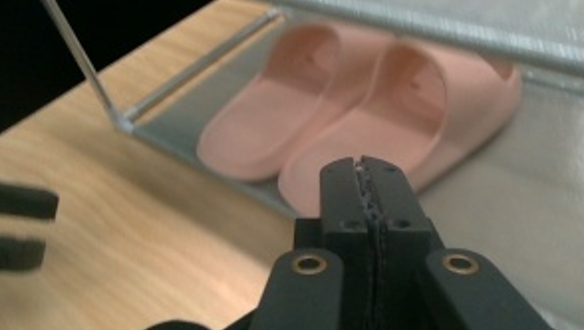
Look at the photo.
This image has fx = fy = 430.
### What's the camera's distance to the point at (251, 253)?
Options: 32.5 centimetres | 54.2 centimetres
32.5 centimetres

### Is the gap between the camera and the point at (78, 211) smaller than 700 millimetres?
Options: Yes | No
Yes

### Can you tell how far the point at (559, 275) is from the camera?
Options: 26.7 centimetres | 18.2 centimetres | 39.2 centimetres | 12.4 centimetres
26.7 centimetres

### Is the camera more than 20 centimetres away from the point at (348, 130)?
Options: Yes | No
Yes

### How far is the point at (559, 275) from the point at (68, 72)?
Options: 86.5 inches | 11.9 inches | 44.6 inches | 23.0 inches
44.6 inches

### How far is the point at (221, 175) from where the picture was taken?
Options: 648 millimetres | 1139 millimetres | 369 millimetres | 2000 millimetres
369 millimetres

